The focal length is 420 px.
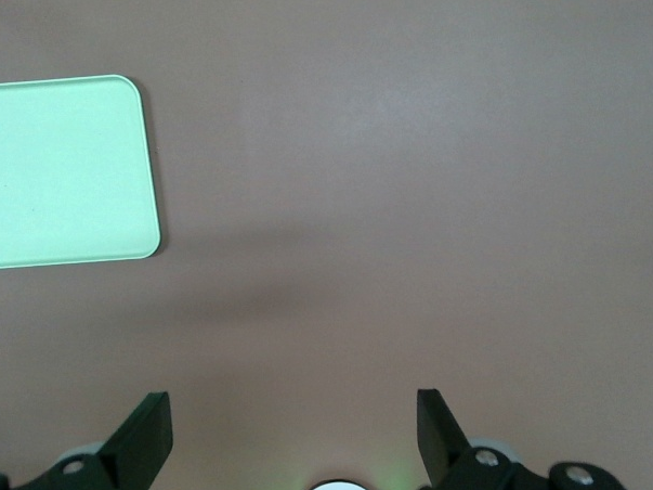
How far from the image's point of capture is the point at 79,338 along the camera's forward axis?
666 millimetres

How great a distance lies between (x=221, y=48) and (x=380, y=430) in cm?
64.2

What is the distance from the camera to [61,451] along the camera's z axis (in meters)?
0.703

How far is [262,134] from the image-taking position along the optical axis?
23.87 inches

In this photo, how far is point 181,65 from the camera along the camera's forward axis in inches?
23.13

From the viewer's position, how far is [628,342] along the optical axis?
2.190ft

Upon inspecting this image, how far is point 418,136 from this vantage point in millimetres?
607

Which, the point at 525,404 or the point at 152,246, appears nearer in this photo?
the point at 152,246

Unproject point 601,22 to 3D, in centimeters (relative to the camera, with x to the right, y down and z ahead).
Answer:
(38.0, -30.8, 57.7)

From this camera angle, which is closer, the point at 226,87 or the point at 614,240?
the point at 226,87

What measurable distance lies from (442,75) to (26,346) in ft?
2.523

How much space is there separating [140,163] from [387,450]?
1.987 feet

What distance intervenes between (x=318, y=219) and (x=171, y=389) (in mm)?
371

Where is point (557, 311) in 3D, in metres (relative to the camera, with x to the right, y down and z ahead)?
(0.362, 0.105, 0.658)

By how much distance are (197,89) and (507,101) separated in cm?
44.3

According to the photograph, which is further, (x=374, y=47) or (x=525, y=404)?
(x=525, y=404)

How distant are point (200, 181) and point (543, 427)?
0.681 metres

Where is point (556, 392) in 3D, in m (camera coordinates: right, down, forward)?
(0.375, 0.242, 0.684)

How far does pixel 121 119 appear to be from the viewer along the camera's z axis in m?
0.597

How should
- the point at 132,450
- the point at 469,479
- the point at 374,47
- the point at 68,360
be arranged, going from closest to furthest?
the point at 469,479, the point at 132,450, the point at 374,47, the point at 68,360

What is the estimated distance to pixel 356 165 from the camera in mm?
615

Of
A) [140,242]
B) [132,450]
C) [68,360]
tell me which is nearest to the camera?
[132,450]

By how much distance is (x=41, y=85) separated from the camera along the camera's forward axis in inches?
23.11
